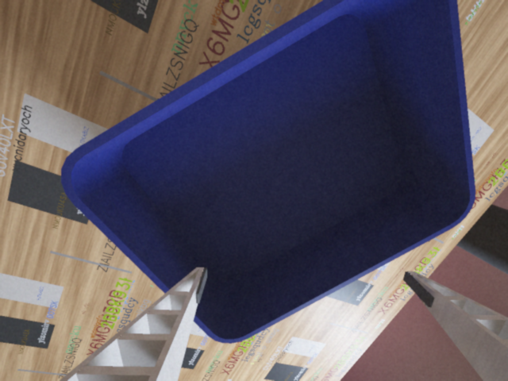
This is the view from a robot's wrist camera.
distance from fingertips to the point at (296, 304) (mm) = 97
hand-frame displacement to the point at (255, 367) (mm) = left 20, then down 258, then forward 126
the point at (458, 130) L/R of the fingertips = right
